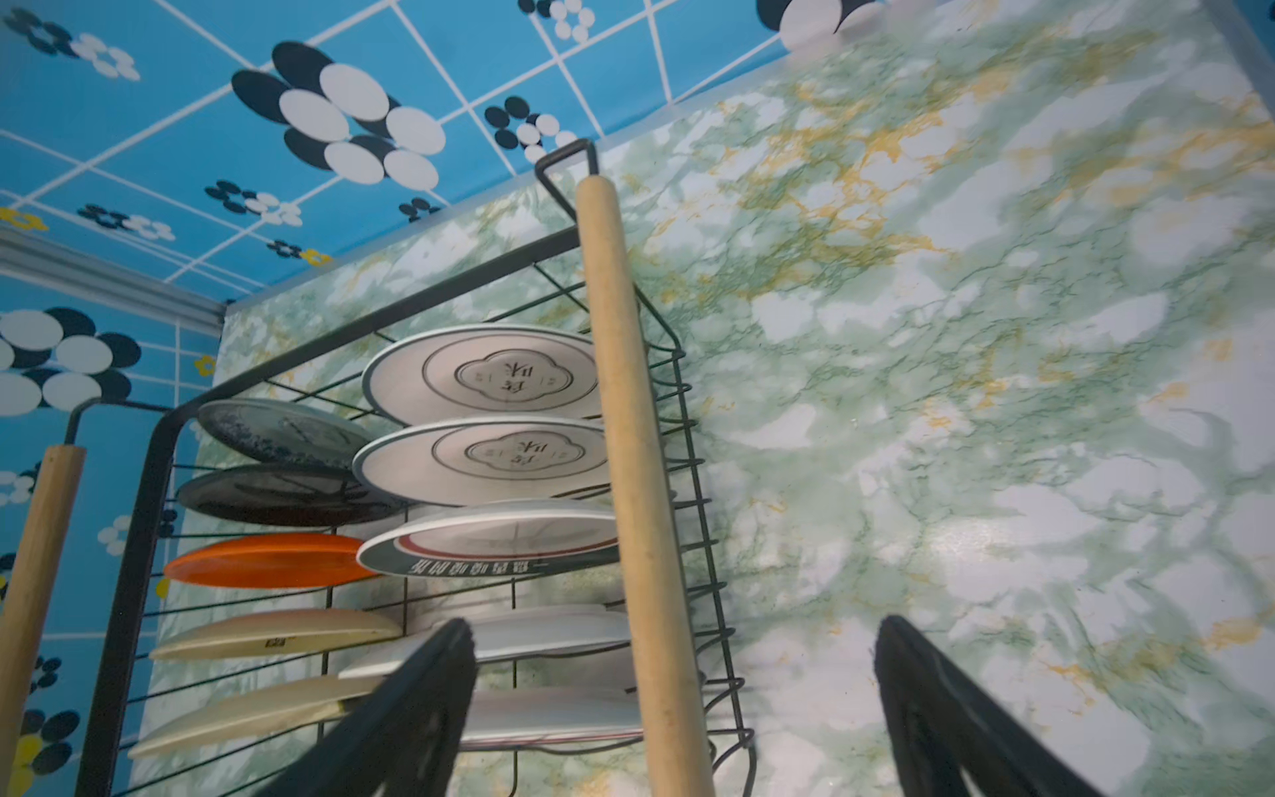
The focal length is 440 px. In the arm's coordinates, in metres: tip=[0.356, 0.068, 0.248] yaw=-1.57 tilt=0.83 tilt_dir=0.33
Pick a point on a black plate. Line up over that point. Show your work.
Black plate: at (276, 493)
Spot straight below the gripper: (778, 578)
Offset right in the image ≈ -0.374 m
Offset up in the image ≈ 0.053 m
Image right, in the arm's axes = (cos(yaw), sin(yaw)) = (cos(-1.57), sin(-1.57)) = (0.001, -1.000)
Image up, in the arm's axes = (-sin(yaw), cos(yaw)) = (1.000, 0.001)
Move = offset right × image right + offset up × image up = -0.374 × (0.001, -1.000) + 0.053 × (1.000, 0.001) = (0.053, 0.374) m
Goal = tip + move = (0.356, 0.068) + (0.053, 0.374) = (0.409, 0.442) m
Distance to move = √(0.053² + 0.374²) = 0.378 m
Lined up to begin with (within 0.02 m)? 0.378 ≥ 0.02, so no
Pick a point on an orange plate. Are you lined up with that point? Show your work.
Orange plate: at (285, 560)
Spot straight below the gripper: (778, 578)
Offset right in the image ≈ -0.340 m
Offset up in the image ≈ 0.007 m
Image right, in the arm's axes = (cos(yaw), sin(yaw)) = (cos(-1.57), sin(-1.57)) = (0.001, -1.000)
Image up, in the arm's axes = (-sin(yaw), cos(yaw)) = (1.000, 0.001)
Move = offset right × image right + offset up × image up = -0.340 × (0.001, -1.000) + 0.007 × (1.000, 0.001) = (0.007, 0.340) m
Goal = tip + move = (0.356, 0.068) + (0.007, 0.340) = (0.363, 0.408) m
Distance to move = √(0.007² + 0.340²) = 0.340 m
Lined up (within 0.02 m)? 0.340 ≥ 0.02, so no
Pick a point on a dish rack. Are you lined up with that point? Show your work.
Dish rack: at (701, 546)
Spot straight below the gripper: (778, 578)
Offset right in the image ≈ -0.052 m
Offset up in the image ≈ 0.019 m
Image right, in the arm's axes = (cos(yaw), sin(yaw)) = (cos(-1.57), sin(-1.57)) = (0.001, -1.000)
Image up, in the arm's axes = (-sin(yaw), cos(yaw)) = (1.000, 0.001)
Move = offset right × image right + offset up × image up = -0.052 × (0.001, -1.000) + 0.019 × (1.000, 0.001) = (0.019, 0.052) m
Goal = tip + move = (0.356, 0.068) + (0.019, 0.052) = (0.375, 0.120) m
Distance to move = √(0.019² + 0.052²) = 0.055 m
Lined up (within 0.02 m)? 0.055 ≥ 0.02, so no
